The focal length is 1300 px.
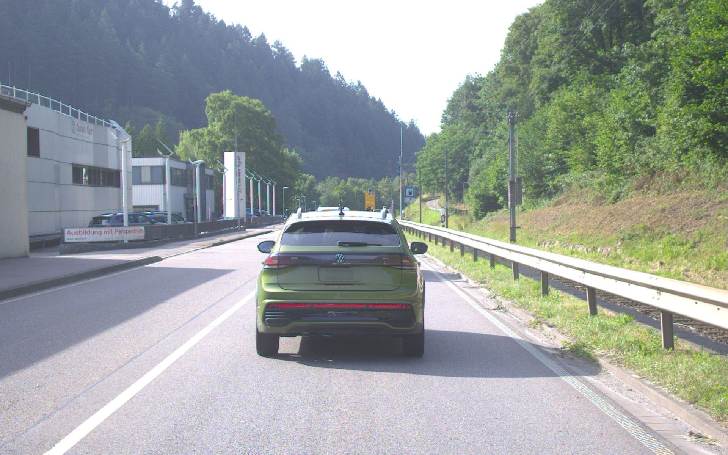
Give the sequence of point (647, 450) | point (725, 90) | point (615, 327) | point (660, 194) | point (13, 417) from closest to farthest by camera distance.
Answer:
1. point (647, 450)
2. point (13, 417)
3. point (615, 327)
4. point (725, 90)
5. point (660, 194)

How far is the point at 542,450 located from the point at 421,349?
405 centimetres

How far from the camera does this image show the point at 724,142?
4717 cm

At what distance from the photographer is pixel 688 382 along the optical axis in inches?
414

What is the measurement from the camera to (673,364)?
1148cm

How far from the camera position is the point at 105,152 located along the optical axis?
79850 mm

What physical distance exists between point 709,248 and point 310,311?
1259 inches

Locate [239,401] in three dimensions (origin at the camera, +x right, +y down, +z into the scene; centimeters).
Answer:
(-97, 139, 1022)

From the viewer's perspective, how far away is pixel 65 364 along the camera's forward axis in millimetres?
12557

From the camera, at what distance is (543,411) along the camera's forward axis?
987 centimetres

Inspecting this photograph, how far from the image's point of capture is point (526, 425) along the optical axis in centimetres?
910

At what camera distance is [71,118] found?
70957mm

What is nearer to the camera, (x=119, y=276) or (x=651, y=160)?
(x=119, y=276)

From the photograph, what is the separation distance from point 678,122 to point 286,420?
48.3 metres

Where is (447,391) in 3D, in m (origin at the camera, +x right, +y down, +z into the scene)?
(0.73, 1.43, 11.07)

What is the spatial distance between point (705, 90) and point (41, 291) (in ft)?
101

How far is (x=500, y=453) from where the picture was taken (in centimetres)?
816

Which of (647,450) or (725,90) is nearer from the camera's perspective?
(647,450)

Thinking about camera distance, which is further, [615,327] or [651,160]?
[651,160]

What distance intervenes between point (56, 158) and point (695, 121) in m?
33.0

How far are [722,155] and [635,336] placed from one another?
39262 millimetres

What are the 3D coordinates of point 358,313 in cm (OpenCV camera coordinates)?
(-3, 84, 1219)

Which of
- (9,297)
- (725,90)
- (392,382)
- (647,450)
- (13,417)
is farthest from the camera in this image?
(725,90)
